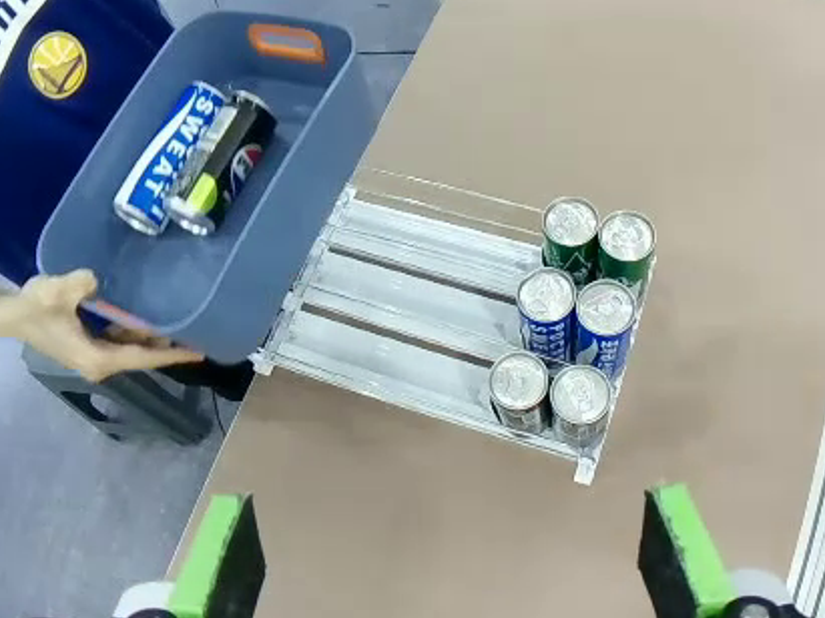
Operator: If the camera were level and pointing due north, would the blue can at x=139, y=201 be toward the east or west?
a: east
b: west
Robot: b
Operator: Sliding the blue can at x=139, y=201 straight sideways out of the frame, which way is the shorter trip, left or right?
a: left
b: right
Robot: a
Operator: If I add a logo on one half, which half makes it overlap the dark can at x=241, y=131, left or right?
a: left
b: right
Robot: a
